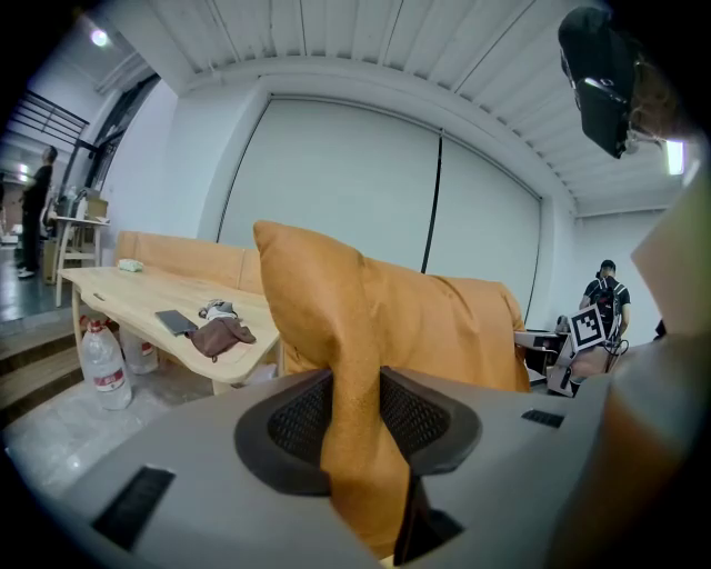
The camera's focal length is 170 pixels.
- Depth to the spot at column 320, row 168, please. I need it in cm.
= 116.6
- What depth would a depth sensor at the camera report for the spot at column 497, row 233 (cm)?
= 137.7
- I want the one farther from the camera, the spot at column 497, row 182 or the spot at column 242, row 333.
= spot at column 497, row 182
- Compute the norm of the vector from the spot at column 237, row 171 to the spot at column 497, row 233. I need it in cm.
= 252.5
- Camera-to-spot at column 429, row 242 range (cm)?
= 131.5
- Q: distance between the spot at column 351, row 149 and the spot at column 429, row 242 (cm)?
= 102.4
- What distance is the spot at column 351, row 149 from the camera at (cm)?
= 117.0
